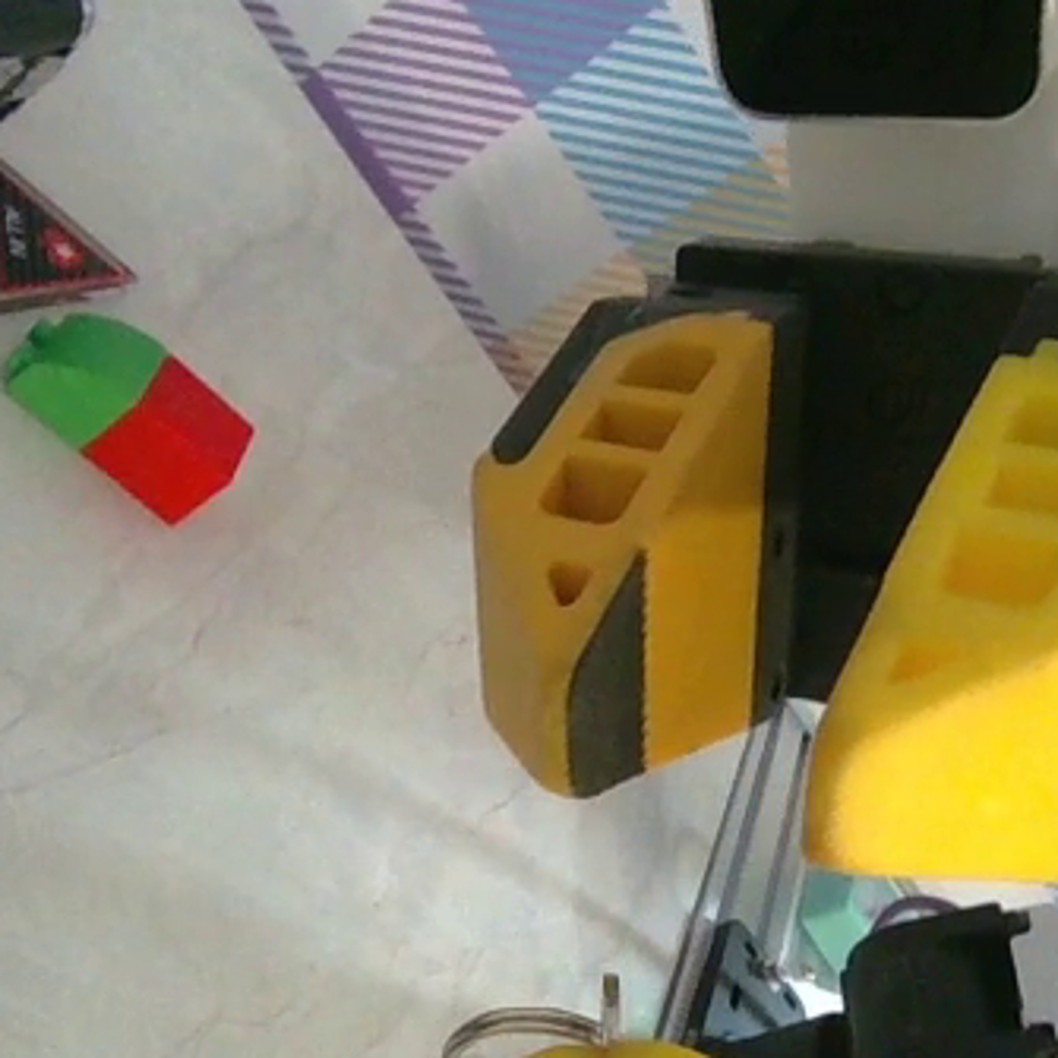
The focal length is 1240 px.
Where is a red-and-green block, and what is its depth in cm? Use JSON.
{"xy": [90, 374], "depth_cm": 38.4}
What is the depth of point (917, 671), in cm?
11.3
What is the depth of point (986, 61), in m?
0.145
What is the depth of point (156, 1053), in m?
0.331
